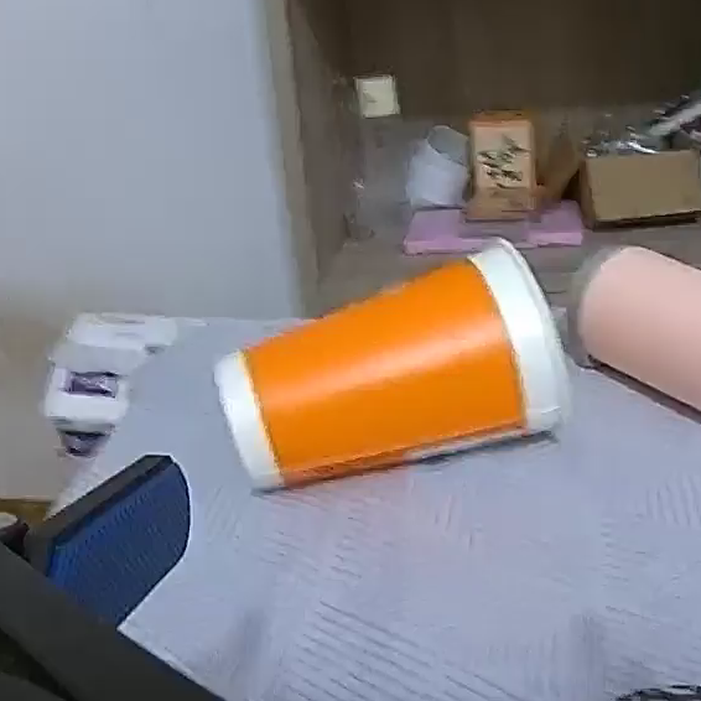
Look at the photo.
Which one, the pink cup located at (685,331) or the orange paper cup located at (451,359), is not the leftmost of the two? The pink cup
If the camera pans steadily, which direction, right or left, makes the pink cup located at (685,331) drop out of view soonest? Left
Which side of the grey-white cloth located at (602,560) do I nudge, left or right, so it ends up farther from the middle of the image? Left
